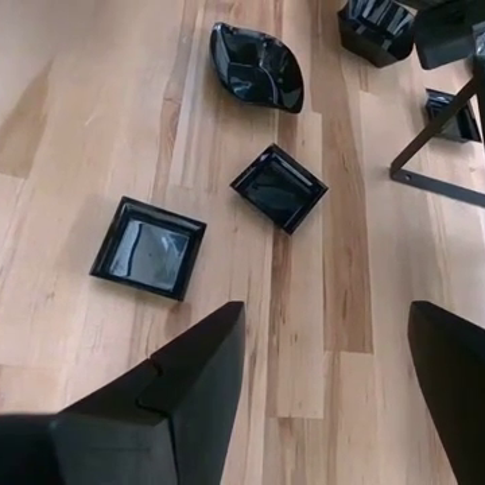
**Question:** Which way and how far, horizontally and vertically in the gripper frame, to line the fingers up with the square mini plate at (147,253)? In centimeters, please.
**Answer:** 11.1 cm left, 5.7 cm down.

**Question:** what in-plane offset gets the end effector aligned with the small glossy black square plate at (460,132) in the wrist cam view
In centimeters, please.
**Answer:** 17.2 cm right, 0.1 cm up.

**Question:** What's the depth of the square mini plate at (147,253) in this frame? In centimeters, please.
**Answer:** 30.1 cm.

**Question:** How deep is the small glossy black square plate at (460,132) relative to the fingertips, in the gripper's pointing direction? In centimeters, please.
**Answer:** 39.4 cm.

